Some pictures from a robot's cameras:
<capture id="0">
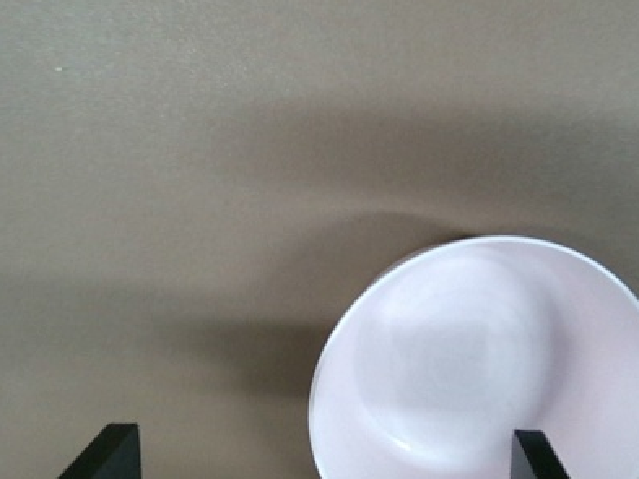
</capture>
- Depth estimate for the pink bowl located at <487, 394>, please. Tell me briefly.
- It's 0.246 m away.
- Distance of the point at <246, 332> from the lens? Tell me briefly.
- 0.244 m from the camera.
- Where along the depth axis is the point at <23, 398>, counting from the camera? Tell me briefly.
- The camera is 0.250 m from the point at <23, 398>.
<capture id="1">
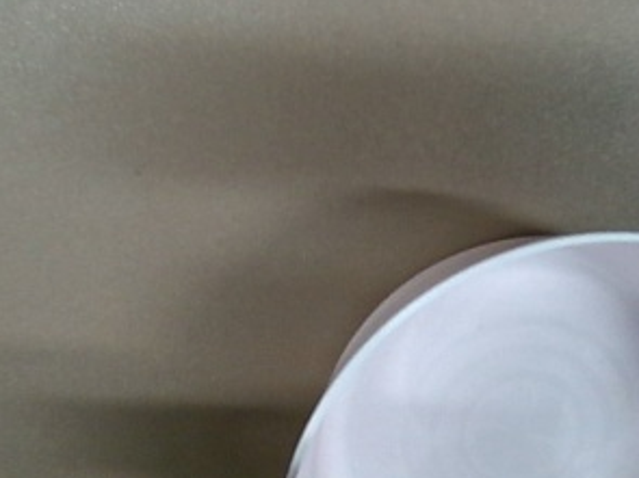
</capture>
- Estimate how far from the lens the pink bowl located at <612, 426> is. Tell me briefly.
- Around 0.201 m.
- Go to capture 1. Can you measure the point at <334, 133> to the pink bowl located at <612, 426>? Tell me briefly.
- Just about 0.098 m.
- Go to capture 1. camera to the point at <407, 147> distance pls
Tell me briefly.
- Roughly 0.187 m.
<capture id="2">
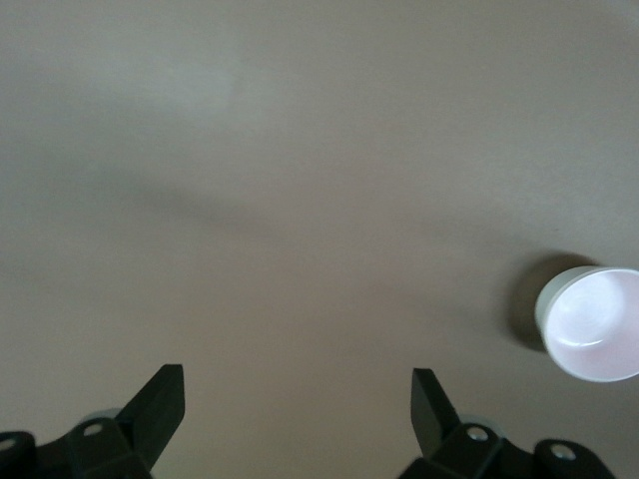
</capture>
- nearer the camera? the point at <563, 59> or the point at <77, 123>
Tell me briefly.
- That's the point at <563, 59>.
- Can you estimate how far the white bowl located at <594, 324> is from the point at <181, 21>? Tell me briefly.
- About 0.542 m apart.
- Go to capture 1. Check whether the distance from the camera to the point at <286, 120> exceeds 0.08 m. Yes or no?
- Yes
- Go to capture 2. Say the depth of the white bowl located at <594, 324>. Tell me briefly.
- The white bowl located at <594, 324> sits about 0.411 m away.
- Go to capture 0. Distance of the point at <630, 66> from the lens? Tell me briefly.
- It's roughly 0.223 m from the lens.
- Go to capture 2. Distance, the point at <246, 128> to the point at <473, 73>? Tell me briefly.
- Close to 0.240 m.
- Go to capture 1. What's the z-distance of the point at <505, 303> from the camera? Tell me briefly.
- The depth is 0.191 m.
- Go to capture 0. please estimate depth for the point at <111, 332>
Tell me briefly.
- Maybe 0.244 m.
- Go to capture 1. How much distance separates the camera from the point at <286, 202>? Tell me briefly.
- I'd estimate 0.187 m.
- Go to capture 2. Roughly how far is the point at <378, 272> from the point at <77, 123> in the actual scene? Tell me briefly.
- Around 0.380 m.
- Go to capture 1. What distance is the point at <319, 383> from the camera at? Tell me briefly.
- Estimated at 0.198 m.
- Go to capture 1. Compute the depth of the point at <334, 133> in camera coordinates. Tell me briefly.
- Approximately 0.185 m.
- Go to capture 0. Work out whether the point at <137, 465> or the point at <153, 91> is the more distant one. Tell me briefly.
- The point at <153, 91> is the farther one.
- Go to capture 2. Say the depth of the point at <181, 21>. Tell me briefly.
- Around 0.401 m.
